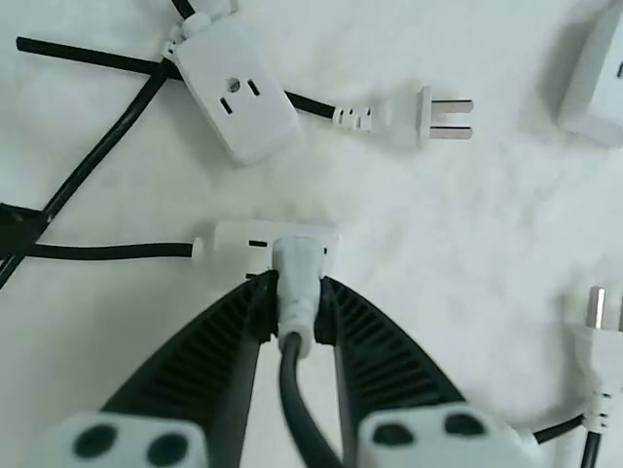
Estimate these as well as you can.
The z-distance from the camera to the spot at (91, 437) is 7.2 cm.
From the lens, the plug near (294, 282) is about 12.8 cm away.
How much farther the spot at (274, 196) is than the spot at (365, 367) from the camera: 8.8 cm.
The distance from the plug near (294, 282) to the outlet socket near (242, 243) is 5.8 cm.
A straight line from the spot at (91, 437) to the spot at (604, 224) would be 18.9 cm long.
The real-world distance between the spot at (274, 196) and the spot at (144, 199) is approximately 5.4 cm.
